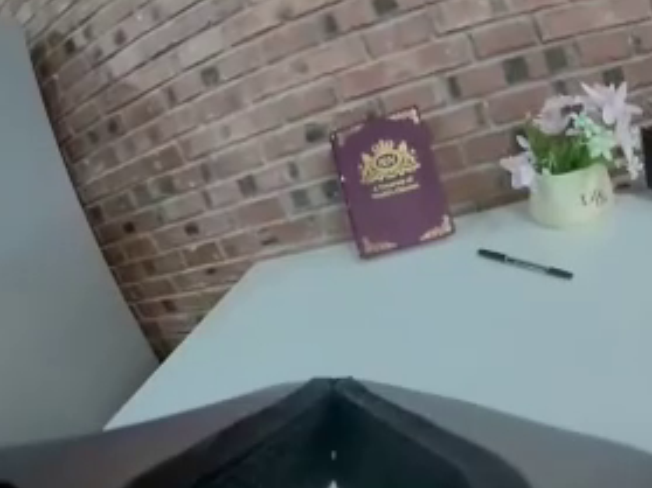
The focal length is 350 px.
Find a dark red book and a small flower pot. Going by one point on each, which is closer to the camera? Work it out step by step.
Dark red book: at (386, 169), depth ≈ 56.4 cm
Small flower pot: at (564, 201), depth ≈ 44.0 cm
Compare the depths: 44.0 < 56.4
Answer: small flower pot
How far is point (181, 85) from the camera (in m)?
0.674
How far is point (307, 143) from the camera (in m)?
0.661
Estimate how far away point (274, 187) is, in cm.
70.0
